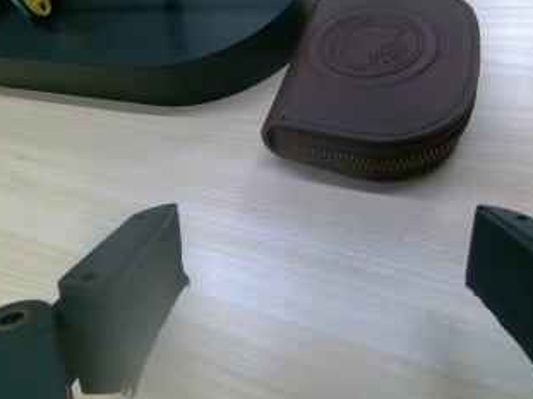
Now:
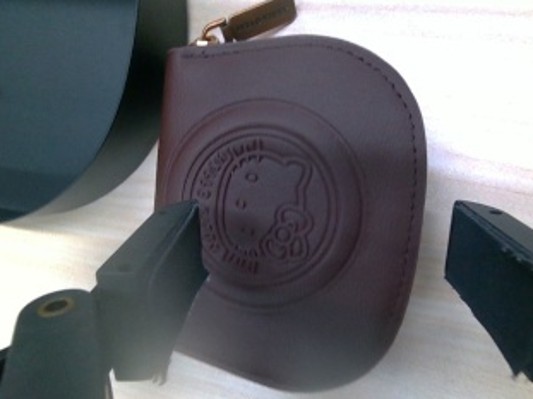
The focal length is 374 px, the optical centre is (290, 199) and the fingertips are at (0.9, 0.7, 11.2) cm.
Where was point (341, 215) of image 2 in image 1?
[425, 46]
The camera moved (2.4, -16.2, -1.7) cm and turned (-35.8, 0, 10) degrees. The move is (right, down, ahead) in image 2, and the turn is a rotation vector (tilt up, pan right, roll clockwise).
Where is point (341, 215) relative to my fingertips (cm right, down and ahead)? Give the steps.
In image 1: (425, 46)
Lens distortion: small
Without the rotation = (425, 46) rotated by (35.8, 0, -10) degrees = (450, -453)
Shift in y = -453 − 215 = -668 px
Pixels from centre = -453 − 199 = -652 px
Depth = (focal length × move down − pixels from centre × move ahead) ÷ shift = (374 × (-16.2) − (-652) × (-1.7)) ÷ (-668) = (-6058.8 − 1108.4) ÷ (-668) = -7167.2 ÷ (-668) = 10.7 cm
Right of the camera = (x − centre x) × depth ÷ focal length = (341 − 290) × 10.7 ÷ 374 = 1.5 cm
Down from the camera = (y − centre y) × depth ÷ focal length = (215 − 199) × 10.7 ÷ 374 = 0.5 cm
Offset = (right, down, depth) − fingertips = (1.5, 0.5, 10.7) − (0.9, 0.7, 11.2) = (0.6, -0.2, -0.5) cm
Would the fingertips close on that exact spot? yes
